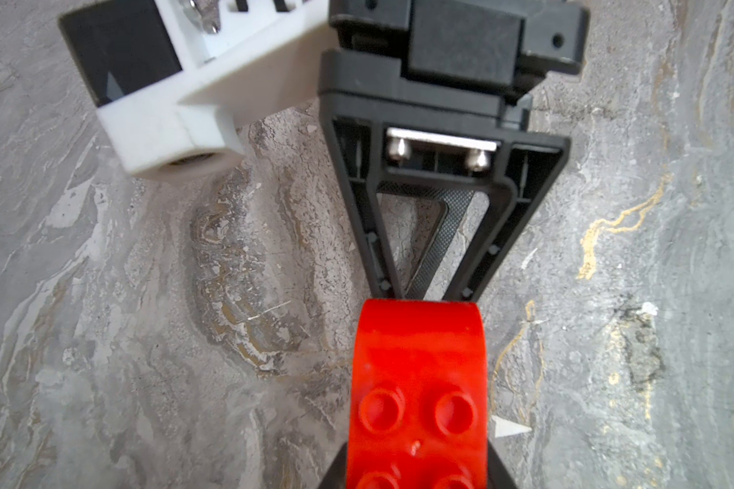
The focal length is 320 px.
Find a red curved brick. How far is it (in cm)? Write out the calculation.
Position in the image: (419, 372)
Edges: (350, 418), (486, 425)
Size in pixels = sqrt((486 - 350)^2 + (425 - 418)^2) = 136 px
Actual size: about 3.0 cm
Depth = focal length * actual size / size in pixels = 320 * 3.0 / 136 = 7.1 cm
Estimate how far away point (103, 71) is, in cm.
9.2
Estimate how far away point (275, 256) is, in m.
0.189
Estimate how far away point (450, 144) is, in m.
0.081
